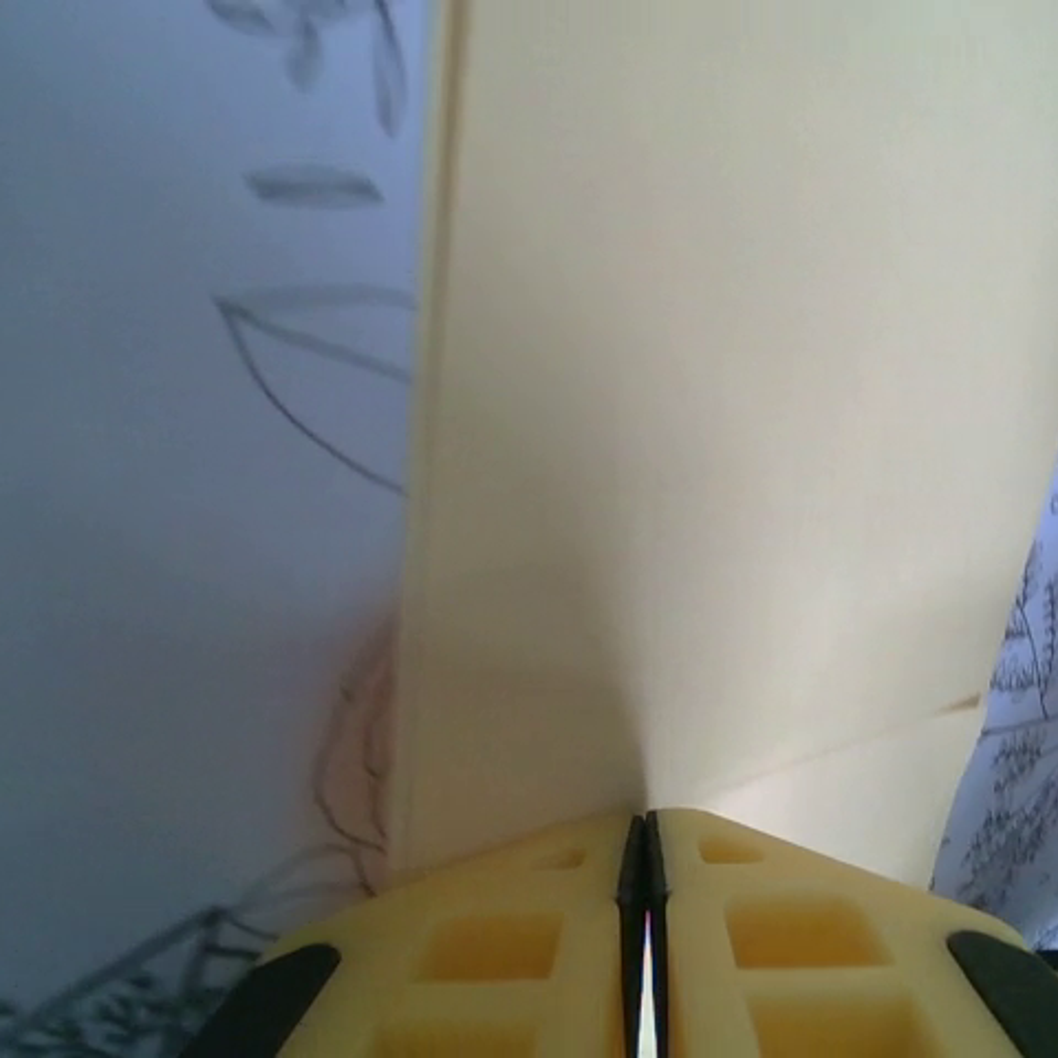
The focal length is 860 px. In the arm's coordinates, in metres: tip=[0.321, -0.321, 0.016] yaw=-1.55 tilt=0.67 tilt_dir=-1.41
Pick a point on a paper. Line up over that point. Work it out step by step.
Paper: at (750, 397)
Going straight down, the gripper lands at: (634, 838)
Gap right in the picture ≈ 0.014 m
Gap up in the picture ≈ 0.048 m
Picture right, in the arm's axes = (cos(yaw), sin(yaw)) = (cos(-1.55), sin(-1.55)) = (0.021, -1.000)
Picture up, in the arm's axes = (-sin(yaw), cos(yaw)) = (1.000, 0.021)
Move = gap right * picture right + gap up * picture up = 0.014 * (0.021, -1.000) + 0.048 * (1.000, 0.021) = (0.048, -0.013) m
Goal = tip + move = (0.321, -0.321) + (0.048, -0.013) = (0.369, -0.334) m
Distance to move = sqrt(0.048^2 + (-0.013)^2) = 0.050 m
Lined up before the move (within 0.02 m)? 0.050 >= 0.02, so no
